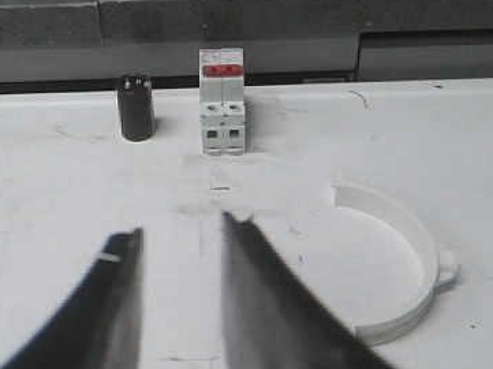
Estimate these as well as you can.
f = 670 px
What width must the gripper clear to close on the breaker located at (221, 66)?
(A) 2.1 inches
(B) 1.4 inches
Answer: B
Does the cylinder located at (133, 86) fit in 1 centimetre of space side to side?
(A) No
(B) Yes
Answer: A
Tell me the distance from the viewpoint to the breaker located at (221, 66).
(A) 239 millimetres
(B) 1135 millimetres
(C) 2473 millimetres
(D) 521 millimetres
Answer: D
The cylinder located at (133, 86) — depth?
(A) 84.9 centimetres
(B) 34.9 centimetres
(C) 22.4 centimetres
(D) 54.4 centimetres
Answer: D
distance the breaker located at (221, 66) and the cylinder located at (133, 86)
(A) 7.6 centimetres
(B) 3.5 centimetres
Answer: A
